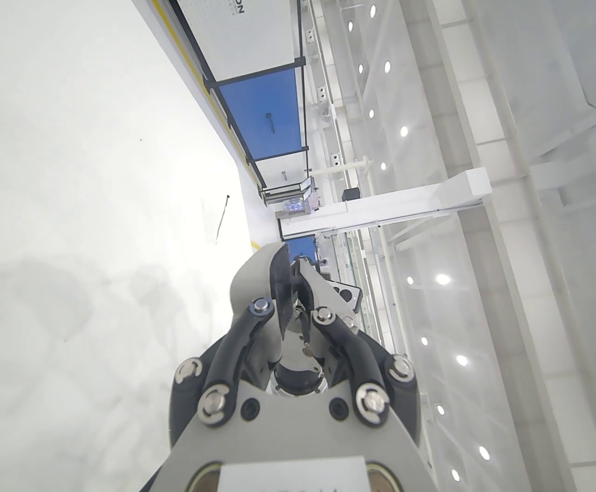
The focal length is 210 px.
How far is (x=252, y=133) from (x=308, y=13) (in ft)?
11.450

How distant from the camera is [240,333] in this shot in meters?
0.079

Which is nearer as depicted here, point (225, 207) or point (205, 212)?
point (205, 212)

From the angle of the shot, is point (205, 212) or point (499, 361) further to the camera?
point (499, 361)

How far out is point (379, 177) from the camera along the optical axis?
14.345ft

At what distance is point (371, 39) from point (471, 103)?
249.0 centimetres

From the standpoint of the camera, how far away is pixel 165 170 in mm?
298

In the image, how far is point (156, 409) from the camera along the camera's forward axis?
211mm

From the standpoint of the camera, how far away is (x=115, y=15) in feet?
0.791

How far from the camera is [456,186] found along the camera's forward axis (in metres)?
2.664

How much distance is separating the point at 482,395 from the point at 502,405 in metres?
0.247

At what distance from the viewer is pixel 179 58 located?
1400 mm

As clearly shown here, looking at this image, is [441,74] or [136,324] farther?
[441,74]

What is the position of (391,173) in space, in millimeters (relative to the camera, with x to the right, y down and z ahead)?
(1977, -1517, 4119)

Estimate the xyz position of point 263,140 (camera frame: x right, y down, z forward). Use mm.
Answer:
(-302, -1188, 2237)

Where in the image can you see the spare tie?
[221, 219]

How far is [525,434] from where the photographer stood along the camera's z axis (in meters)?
2.548

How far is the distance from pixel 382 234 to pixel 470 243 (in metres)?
1.628
